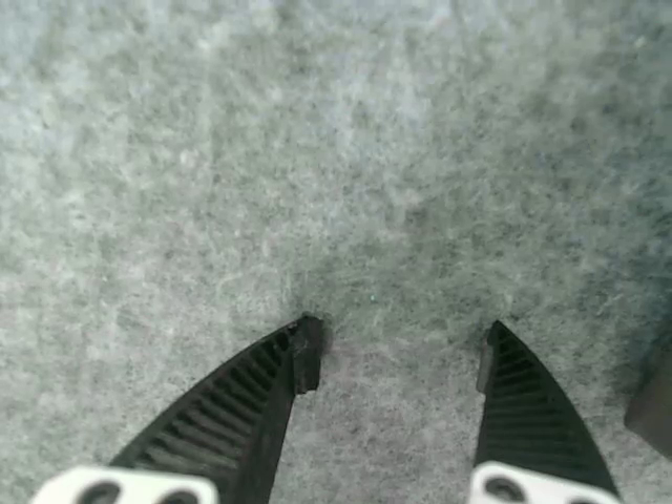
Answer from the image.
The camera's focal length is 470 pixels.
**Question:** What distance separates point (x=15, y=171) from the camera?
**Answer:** ~10.9 cm.

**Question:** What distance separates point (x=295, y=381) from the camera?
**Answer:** ~10.9 cm.

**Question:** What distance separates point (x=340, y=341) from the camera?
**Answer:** ~12.5 cm.

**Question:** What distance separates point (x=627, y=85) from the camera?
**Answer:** ~10.1 cm.

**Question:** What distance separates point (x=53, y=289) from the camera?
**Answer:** ~12.0 cm.

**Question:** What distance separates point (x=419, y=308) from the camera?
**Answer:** ~12.1 cm.

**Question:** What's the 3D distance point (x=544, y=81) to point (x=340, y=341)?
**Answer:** ~7.8 cm.

